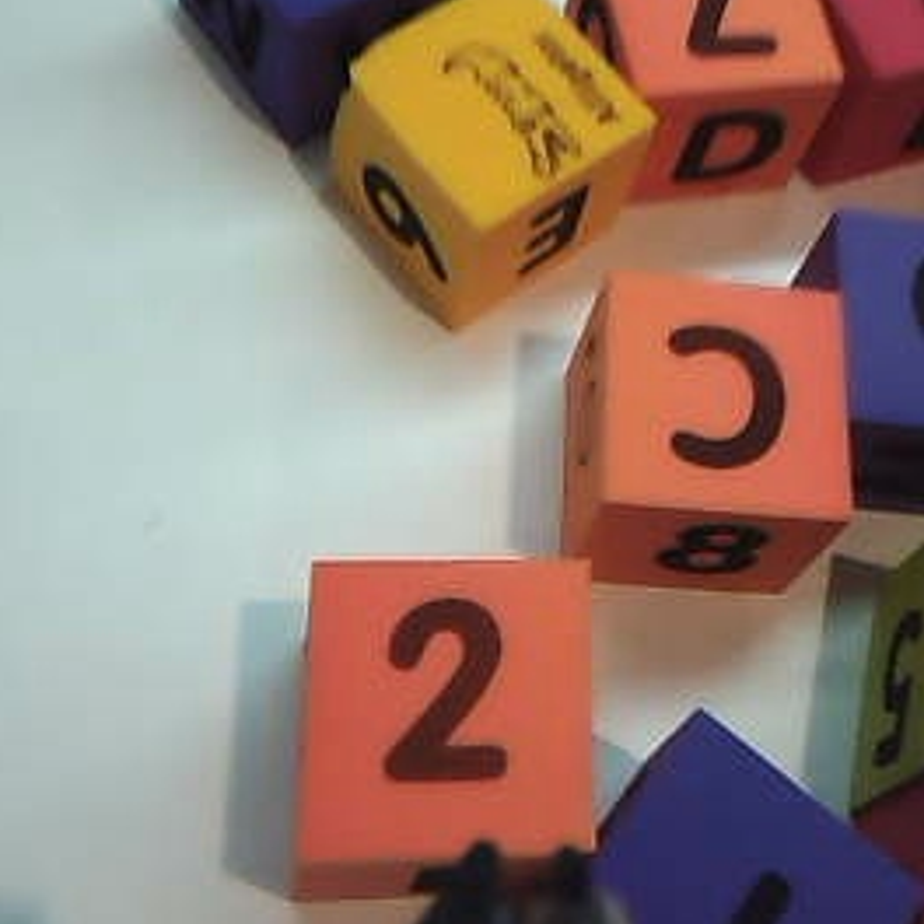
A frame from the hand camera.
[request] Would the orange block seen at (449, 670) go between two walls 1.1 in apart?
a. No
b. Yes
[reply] a
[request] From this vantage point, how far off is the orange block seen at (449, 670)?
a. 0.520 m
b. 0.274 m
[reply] b
